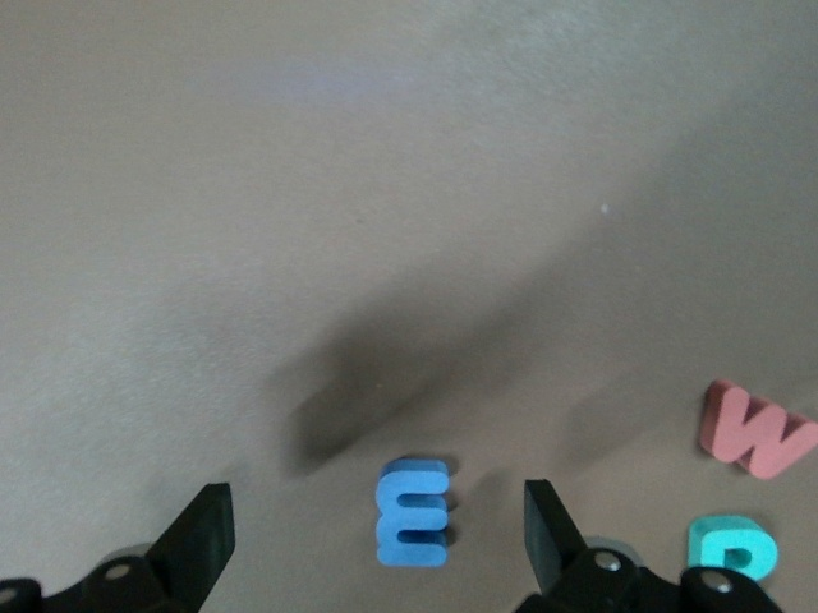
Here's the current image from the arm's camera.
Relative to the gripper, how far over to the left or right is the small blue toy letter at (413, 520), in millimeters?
11 mm right.
